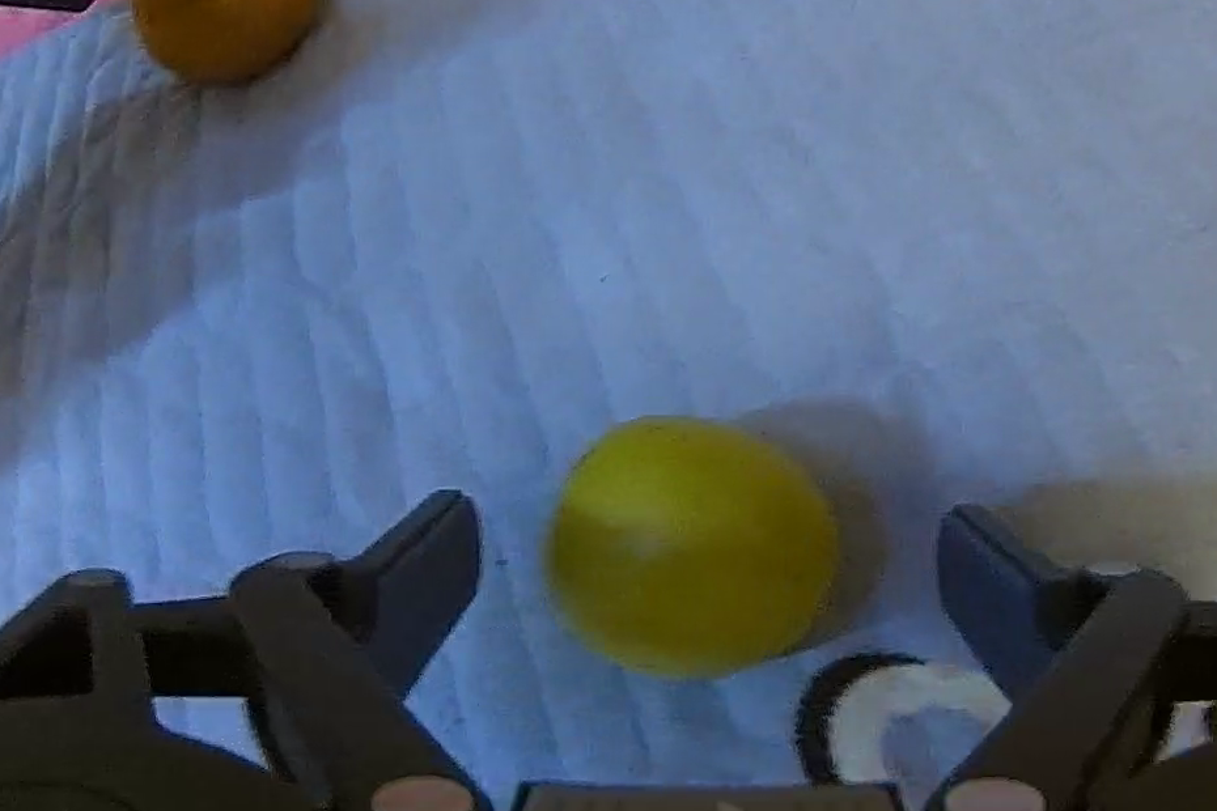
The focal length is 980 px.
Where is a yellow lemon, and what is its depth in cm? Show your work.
Pixel: (691, 547)
Opposite edges: (548, 526), (841, 575)
Size in the image = √((841 - 548)² + (575 - 526)²) = 297 px
Real size ≈ 4.9 cm
Distance = focal length · real size / size in the image = 980 · 4.9 / 297 = 16.2 cm
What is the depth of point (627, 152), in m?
0.24
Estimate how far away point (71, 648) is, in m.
0.07
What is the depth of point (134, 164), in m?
0.26
